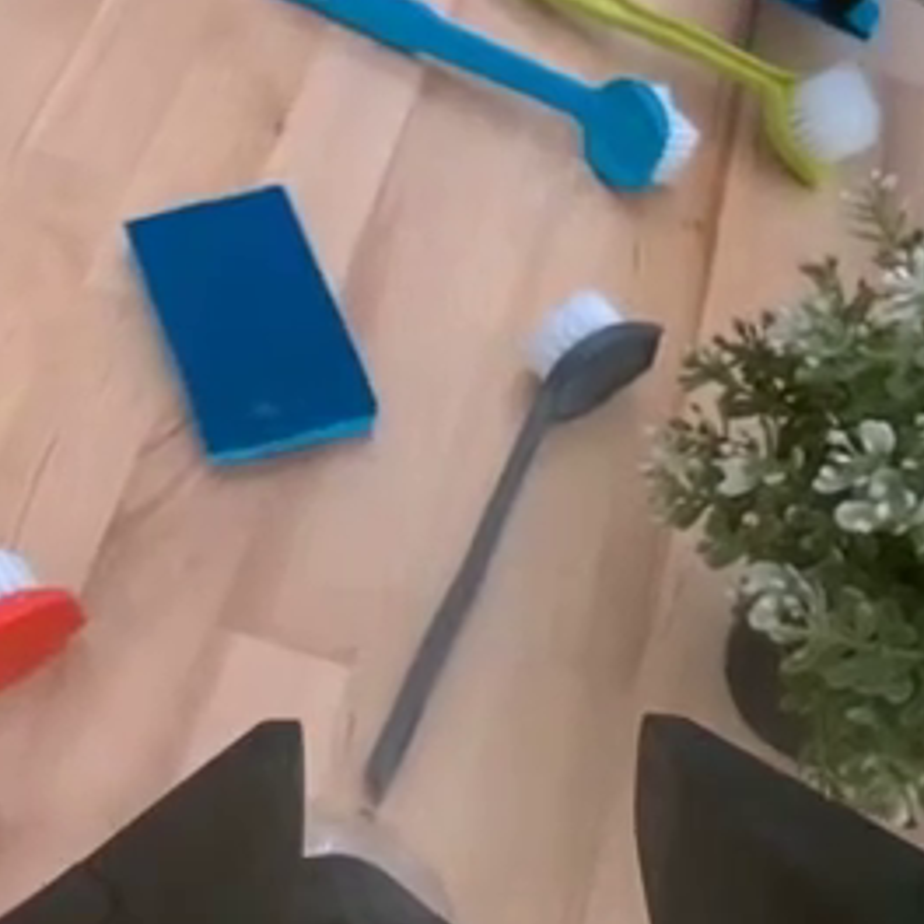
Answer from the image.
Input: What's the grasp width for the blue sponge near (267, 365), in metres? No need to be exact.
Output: The real width of the blue sponge near (267, 365) is roughly 0.06 metres.
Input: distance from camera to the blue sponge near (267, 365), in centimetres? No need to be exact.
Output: Along the camera's viewing axis, the blue sponge near (267, 365) is 40 centimetres out.
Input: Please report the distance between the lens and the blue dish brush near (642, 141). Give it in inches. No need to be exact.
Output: The blue dish brush near (642, 141) is at a depth of 18 inches.
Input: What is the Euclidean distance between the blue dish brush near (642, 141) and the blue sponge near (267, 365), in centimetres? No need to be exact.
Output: As the crow flies, the blue dish brush near (642, 141) to the blue sponge near (267, 365) is 18 centimetres.
